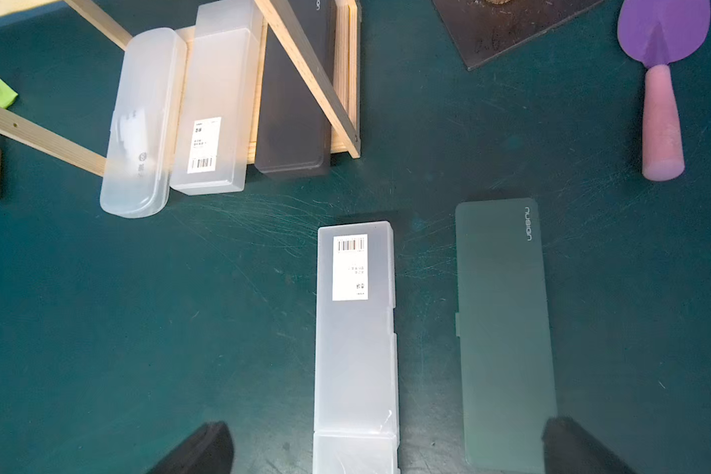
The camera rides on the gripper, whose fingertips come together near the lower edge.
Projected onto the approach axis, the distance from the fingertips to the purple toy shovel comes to 12.4 inches.
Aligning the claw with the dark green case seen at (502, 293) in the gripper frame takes 4.0 inches right and 2.6 inches down.
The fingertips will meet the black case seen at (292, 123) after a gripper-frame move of 3.5 inches left, 1.9 inches up and 11.4 inches forward.
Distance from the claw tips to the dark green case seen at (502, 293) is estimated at 8.4 inches.
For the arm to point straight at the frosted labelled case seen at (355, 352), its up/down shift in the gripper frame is 4.6 inches down.
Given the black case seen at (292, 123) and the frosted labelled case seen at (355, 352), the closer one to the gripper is the frosted labelled case.
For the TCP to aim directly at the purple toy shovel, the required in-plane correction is 10.4 inches right and 5.4 inches up.
